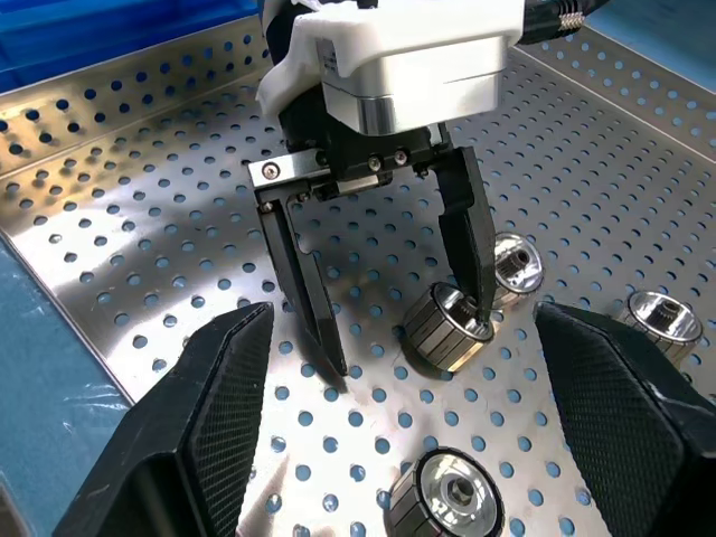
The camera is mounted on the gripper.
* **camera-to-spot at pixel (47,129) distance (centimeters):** 22.8
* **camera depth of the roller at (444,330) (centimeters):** 18.5
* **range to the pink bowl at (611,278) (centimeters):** Pink bowl not visible.
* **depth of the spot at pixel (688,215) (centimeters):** 28.3
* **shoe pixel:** Shoe not visible.
